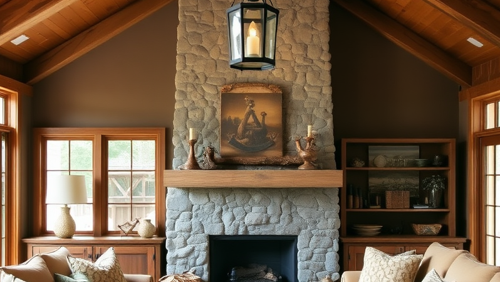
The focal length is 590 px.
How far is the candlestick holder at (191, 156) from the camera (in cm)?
623.0
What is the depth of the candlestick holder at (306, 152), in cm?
617.2
